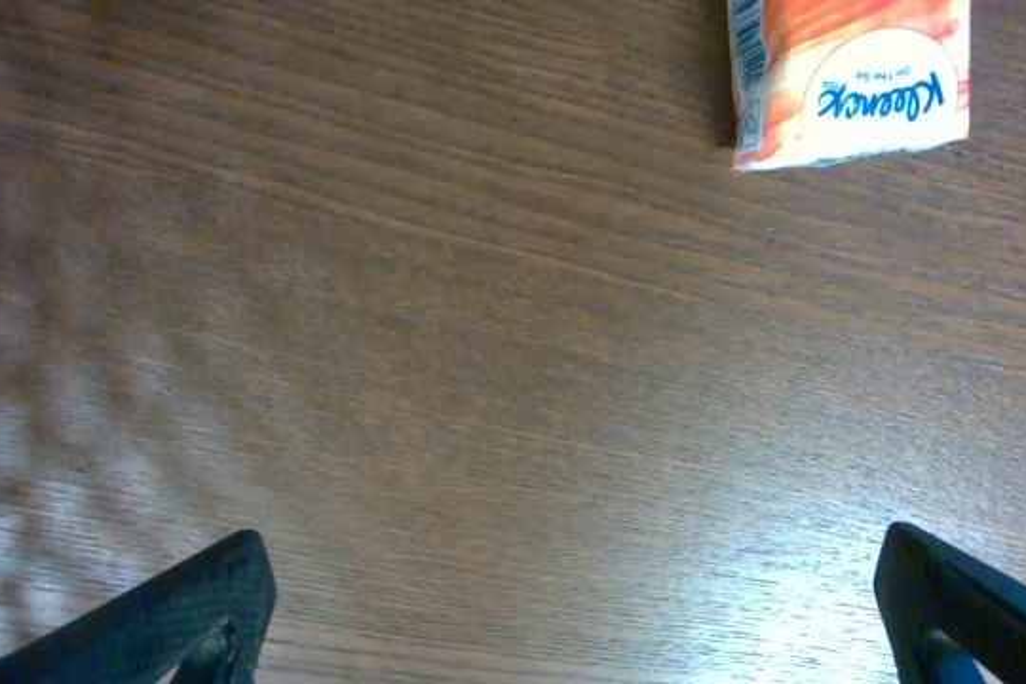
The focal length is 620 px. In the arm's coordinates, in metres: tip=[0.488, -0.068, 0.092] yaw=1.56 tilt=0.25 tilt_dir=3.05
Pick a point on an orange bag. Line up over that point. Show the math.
Orange bag: pixel (850, 65)
Spot straight below the gripper: (569, 385)
Gap right in the picture: about 0.063 m
Gap up in the picture: about 0.087 m
Picture right, in the arm's axes = (cos(yaw), sin(yaw)) = (cos(1.56), sin(1.56)) = (0.011, 1.000)
Picture up, in the arm's axes = (-sin(yaw), cos(yaw)) = (-1.000, 0.011)
Move = gap right * picture right + gap up * picture up = 0.063 * (0.011, 1.000) + 0.087 * (-1.000, 0.011) = (-0.086, 0.064) m
Target = tip + move = (0.488, -0.068) + (-0.086, 0.064) = (0.402, -0.004) m
Length of the move = sqrt((-0.086)^2 + 0.064^2) = 0.107 m
Lined up before moving (within 0.02 m)? 0.107 >= 0.02, so no
